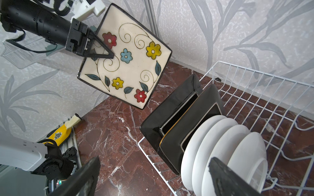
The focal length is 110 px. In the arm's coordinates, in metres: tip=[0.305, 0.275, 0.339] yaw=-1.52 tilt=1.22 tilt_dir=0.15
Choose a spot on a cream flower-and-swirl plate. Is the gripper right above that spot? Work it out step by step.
Cream flower-and-swirl plate: pixel (129, 57)
Where the gripper would land: (177, 189)
Offset right in the picture ≈ -0.083 m
Offset up in the picture ≈ 0.287 m
Picture right, in the arm's axes = (cos(yaw), sin(yaw)) = (cos(-1.52), sin(-1.52)) = (0.051, -0.999)
Picture up, in the arm's axes = (-sin(yaw), cos(yaw)) = (0.999, 0.051)
Move = offset right · picture right + offset up · picture up = -0.083 · (0.051, -0.999) + 0.287 · (0.999, 0.051) = (0.282, 0.098) m
New position = tip + move = (0.305, 0.275) + (0.282, 0.098) = (0.587, 0.373) m
Length of the move = √(0.282² + 0.098²) = 0.299 m
Lined up (within 0.02 m)? 0.299 ≥ 0.02, so no
